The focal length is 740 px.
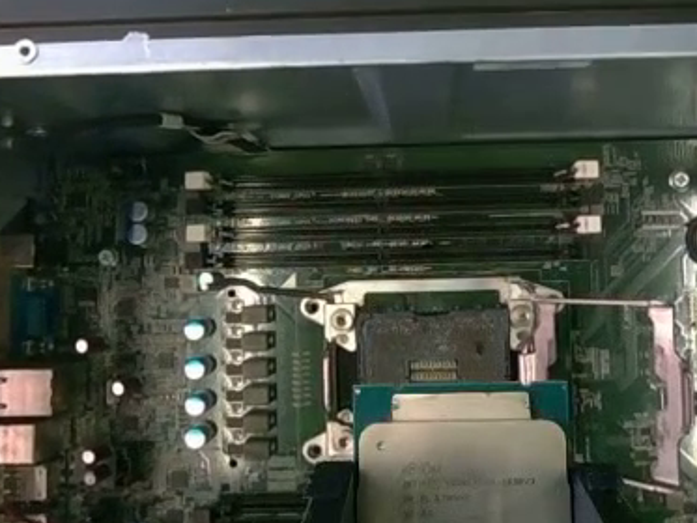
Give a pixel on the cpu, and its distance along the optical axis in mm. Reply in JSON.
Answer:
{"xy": [462, 518], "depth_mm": 152}

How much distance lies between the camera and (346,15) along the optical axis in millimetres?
145

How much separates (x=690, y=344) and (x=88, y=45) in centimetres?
23.7

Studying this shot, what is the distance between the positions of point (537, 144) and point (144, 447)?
7.63 inches

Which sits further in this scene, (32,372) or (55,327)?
(55,327)

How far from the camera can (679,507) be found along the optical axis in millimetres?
280

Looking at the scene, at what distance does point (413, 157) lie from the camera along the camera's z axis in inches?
11.43

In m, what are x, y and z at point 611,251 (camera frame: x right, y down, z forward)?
(0.103, -0.004, 0.282)

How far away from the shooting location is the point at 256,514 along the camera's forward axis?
296 mm

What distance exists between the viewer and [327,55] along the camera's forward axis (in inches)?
5.73

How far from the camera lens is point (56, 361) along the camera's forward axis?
0.951 ft

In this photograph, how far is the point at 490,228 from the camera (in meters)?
0.286

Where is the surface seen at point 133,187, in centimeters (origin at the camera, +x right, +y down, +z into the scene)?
(-8.5, -3.0, 30.4)

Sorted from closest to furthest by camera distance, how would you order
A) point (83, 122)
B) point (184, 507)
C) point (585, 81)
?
point (585, 81) < point (83, 122) < point (184, 507)

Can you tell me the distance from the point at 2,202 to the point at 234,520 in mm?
144

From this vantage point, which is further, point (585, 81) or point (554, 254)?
point (554, 254)

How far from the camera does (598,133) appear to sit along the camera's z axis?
0.277 m

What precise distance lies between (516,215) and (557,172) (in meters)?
0.023
